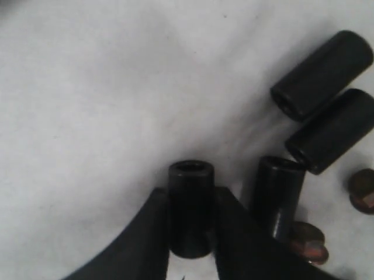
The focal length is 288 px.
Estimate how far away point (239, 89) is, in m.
0.121
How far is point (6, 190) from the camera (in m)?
0.117
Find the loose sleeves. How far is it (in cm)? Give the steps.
Position in the image: (321, 76)
Endpoints: (307, 56), (338, 92)
Size in the image = √((338 - 307)² + (92 - 56)²) = 48 px
True size ≈ 1.7 cm
Depth = focal length · true size / size in the image = 288 · 1.7 / 48 = 10.2 cm
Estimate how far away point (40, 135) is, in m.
0.113
